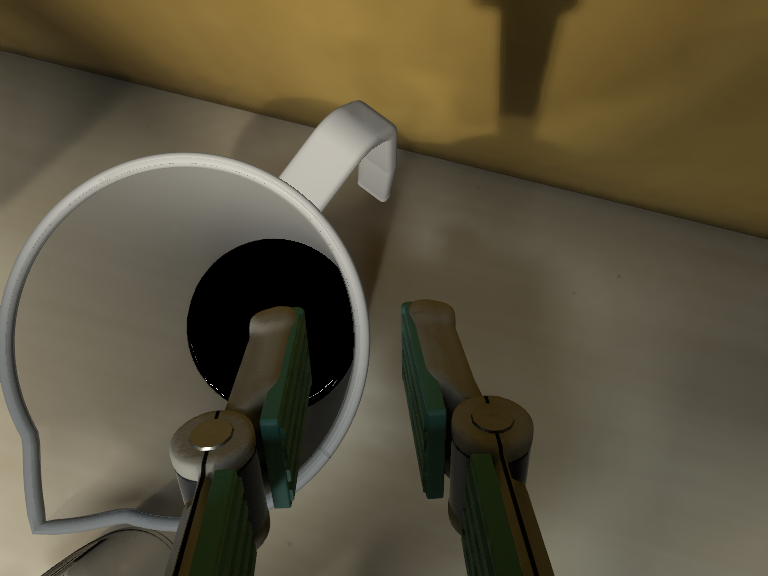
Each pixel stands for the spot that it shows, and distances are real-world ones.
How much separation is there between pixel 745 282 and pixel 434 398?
234 millimetres

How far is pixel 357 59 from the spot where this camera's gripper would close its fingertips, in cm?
11.3

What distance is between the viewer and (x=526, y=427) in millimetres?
98

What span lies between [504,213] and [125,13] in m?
0.184

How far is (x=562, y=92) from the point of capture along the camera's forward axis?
0.564ft

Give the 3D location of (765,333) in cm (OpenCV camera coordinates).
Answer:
(18.7, 2.2, 26.8)

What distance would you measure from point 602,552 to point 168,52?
0.998ft

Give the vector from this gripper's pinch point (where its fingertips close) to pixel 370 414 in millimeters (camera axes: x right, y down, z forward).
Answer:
(0, 42, 141)

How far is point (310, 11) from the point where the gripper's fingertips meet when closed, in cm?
10.8

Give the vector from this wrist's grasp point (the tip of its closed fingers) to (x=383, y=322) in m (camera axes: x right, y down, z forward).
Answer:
(0.007, -0.004, 0.142)

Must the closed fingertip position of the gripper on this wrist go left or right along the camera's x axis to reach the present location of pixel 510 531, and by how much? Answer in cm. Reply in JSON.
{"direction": "right", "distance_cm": 2.6}

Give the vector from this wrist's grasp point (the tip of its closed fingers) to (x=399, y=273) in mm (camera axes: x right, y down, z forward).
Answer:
(15, -29, 142)

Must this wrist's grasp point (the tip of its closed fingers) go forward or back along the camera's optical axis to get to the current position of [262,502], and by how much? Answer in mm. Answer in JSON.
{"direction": "back", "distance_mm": 29}

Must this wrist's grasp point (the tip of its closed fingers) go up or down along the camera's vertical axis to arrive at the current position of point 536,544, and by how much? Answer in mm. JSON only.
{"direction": "down", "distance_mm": 19}

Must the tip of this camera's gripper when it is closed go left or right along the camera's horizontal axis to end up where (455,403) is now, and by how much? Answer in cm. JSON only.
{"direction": "right", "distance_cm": 2.1}

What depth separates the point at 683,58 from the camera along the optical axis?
136mm

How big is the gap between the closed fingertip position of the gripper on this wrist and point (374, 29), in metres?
0.103

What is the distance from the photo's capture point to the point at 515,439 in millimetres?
96

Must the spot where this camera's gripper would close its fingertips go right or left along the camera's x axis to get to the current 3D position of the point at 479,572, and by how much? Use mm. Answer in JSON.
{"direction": "right", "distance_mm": 22}

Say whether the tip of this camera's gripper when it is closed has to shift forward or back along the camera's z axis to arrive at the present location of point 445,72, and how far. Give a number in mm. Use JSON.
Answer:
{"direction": "forward", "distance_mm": 45}
